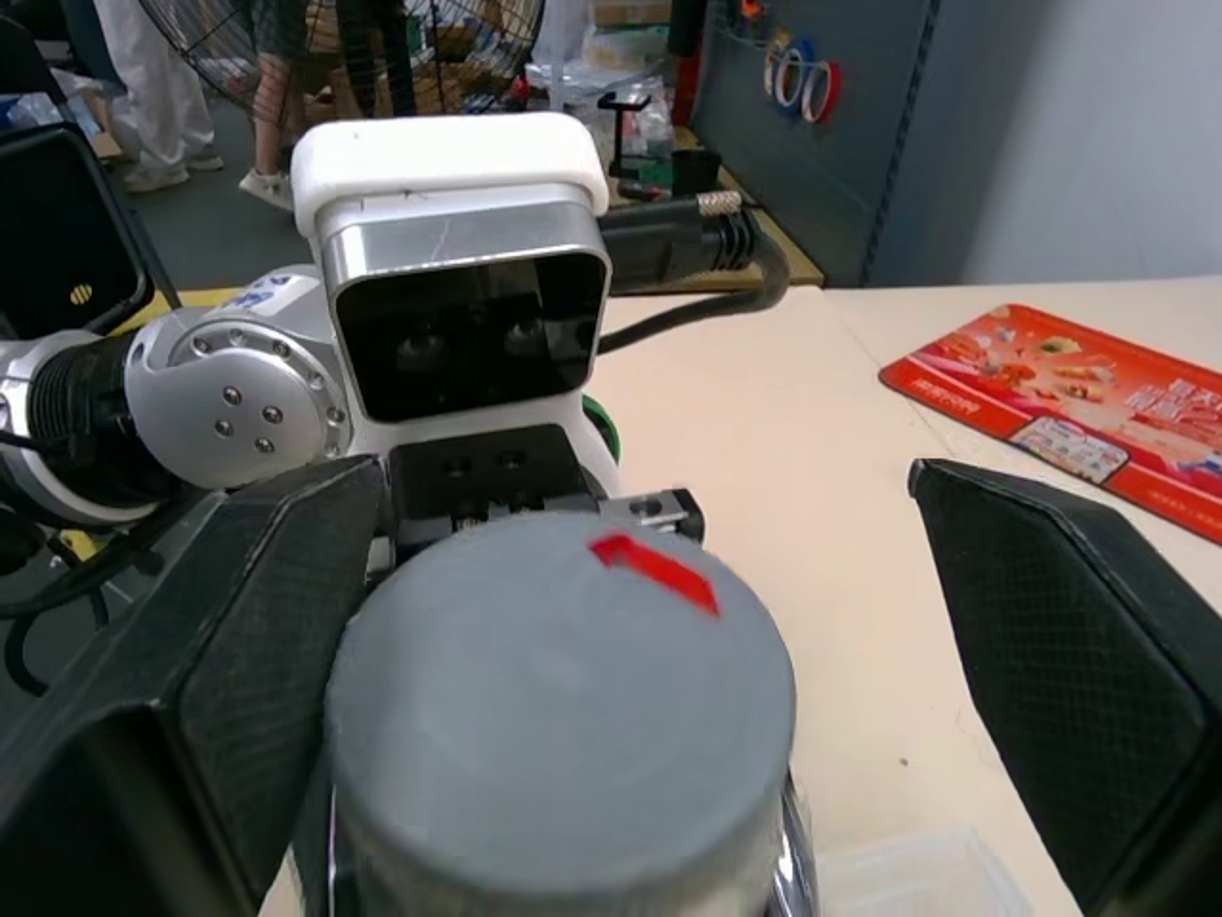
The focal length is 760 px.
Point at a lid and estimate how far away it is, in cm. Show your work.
Location: (566, 707)
Opposite edges: (327, 715), (793, 715)
Size in pixels = 793 − 327 = 466 px
True size ≈ 4.5 cm
Depth = focal length × true size / size in pixels = 760 × 4.5 / 466 = 7.3 cm
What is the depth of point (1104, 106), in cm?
86.5
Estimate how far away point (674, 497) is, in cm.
13.1
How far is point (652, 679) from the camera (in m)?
0.07
